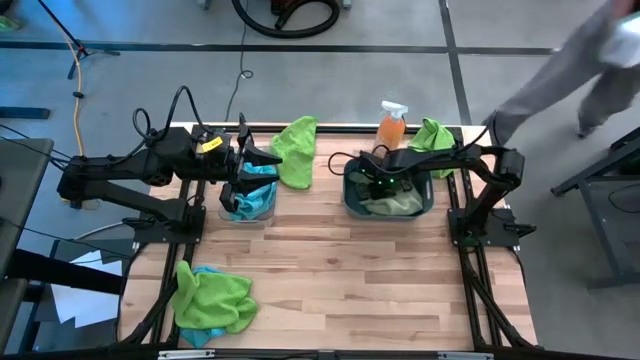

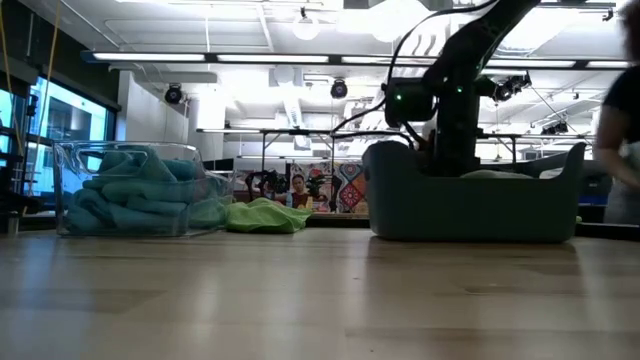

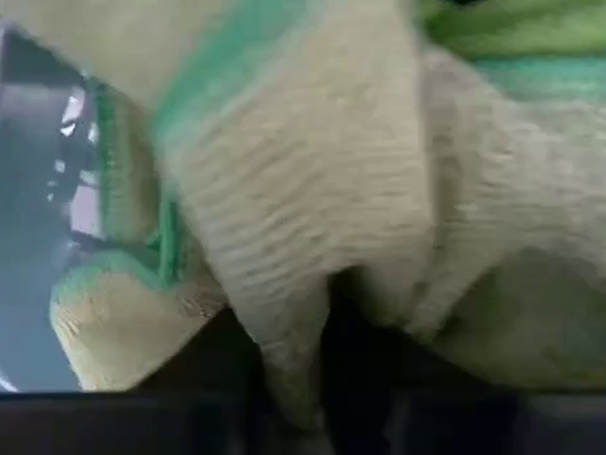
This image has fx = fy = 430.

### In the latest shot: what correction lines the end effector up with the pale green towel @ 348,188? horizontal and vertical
0.3 inches to the right and 1.4 inches up

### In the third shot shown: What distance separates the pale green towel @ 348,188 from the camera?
2.9 inches

